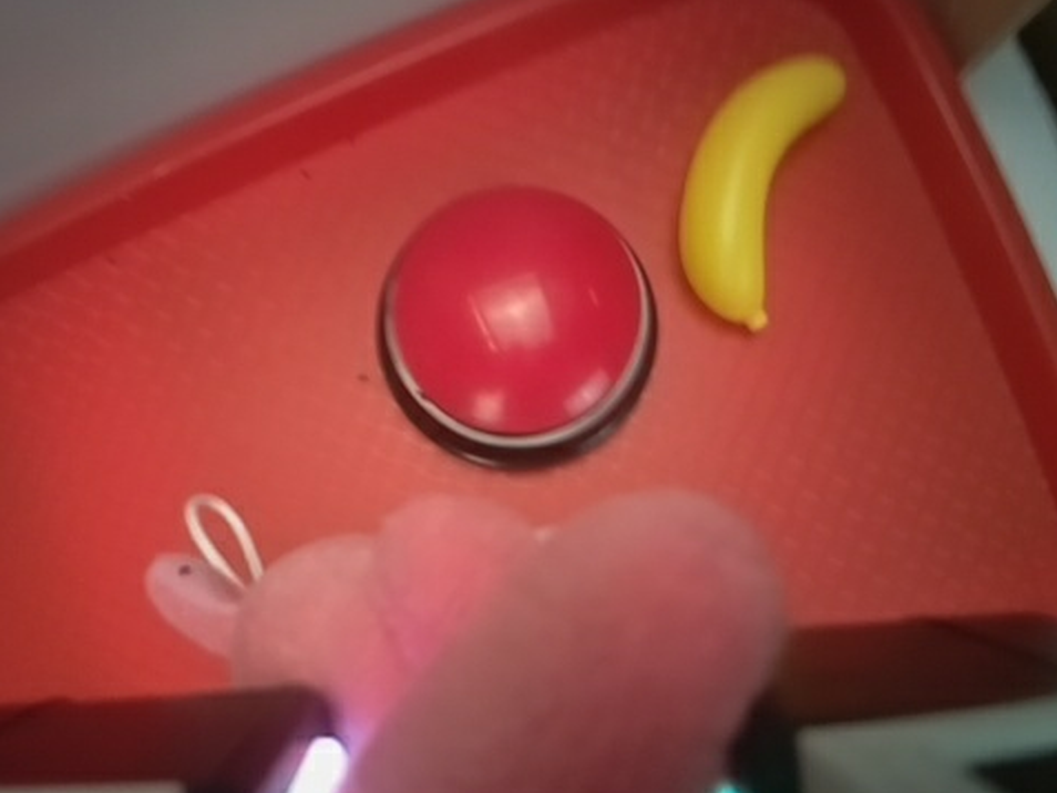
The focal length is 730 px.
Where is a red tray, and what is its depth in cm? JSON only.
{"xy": [151, 342], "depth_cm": 24.4}
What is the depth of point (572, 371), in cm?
20.7
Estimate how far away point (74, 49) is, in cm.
20.7
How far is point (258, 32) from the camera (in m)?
0.22
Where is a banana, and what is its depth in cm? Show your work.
Location: (781, 103)
Opposite edges: (706, 305), (791, 58)
Apparent size = sqrt((791 - 706)**2 + (305 - 58)**2) = 261 px
True size ~ 8.3 cm
Distance from the camera = focal length * true size / apparent size = 730 * 8.3 / 261 = 23.2 cm
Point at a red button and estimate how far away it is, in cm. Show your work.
Location: (519, 315)
Opposite edges: (383, 338), (651, 304)
Apparent size = sqrt((651 - 383)**2 + (338 - 304)**2) = 270 px
True size ~ 7.9 cm
Distance from the camera = focal length * true size / apparent size = 730 * 7.9 / 270 = 21.4 cm
